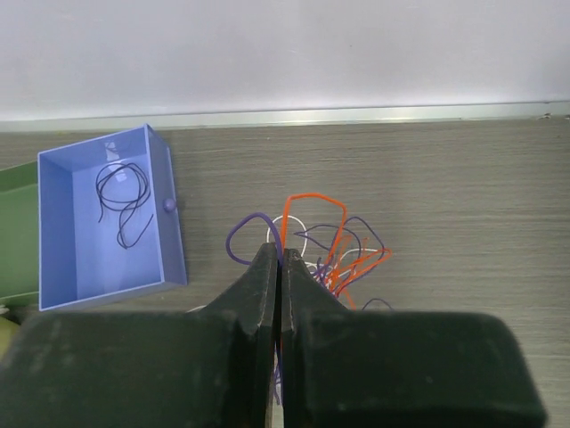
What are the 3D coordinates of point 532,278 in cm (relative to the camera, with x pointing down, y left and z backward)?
(8.3, -31.6, -44.4)

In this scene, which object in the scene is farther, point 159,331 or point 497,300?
point 497,300

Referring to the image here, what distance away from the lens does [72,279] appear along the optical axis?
49.6cm

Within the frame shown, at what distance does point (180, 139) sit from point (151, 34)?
0.554ft

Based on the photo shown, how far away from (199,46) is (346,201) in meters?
0.280

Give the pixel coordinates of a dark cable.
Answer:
[123,192]

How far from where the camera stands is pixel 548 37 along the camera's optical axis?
15.76 inches

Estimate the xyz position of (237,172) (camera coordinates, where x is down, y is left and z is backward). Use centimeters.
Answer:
(-6.2, 7.4, -52.8)

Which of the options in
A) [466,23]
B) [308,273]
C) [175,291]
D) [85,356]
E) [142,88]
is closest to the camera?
[85,356]

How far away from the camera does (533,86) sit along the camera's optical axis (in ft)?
1.592

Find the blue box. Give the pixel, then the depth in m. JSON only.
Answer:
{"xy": [169, 242], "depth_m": 0.465}

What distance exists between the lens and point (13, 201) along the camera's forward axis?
557 millimetres

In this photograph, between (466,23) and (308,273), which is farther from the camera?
(466,23)

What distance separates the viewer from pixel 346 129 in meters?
0.526

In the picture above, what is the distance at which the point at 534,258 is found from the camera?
1.475 ft

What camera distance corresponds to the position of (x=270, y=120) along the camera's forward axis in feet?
1.803

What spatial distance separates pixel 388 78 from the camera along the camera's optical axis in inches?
18.96

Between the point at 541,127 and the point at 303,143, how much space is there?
0.342 metres

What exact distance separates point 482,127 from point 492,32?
0.145 meters
